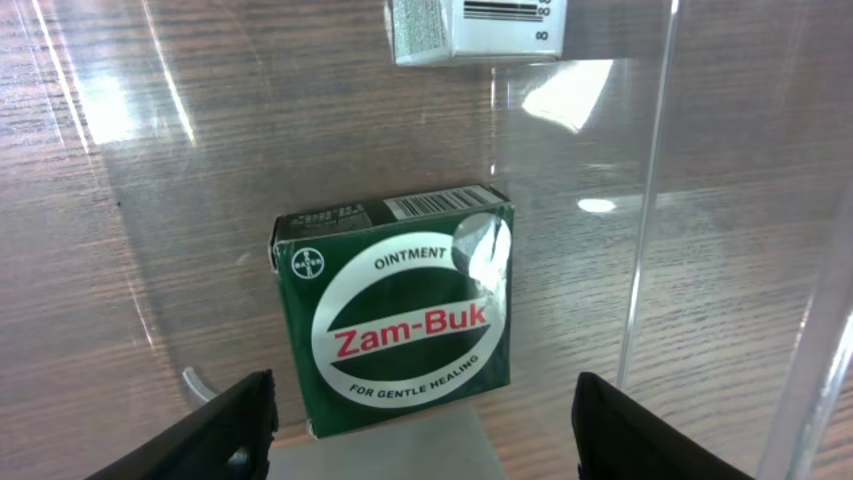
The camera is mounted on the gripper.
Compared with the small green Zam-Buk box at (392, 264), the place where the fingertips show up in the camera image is lower.
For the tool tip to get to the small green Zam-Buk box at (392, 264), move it 1 cm left, 2 cm up and 3 cm forward.
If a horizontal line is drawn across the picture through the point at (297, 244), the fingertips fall below it.
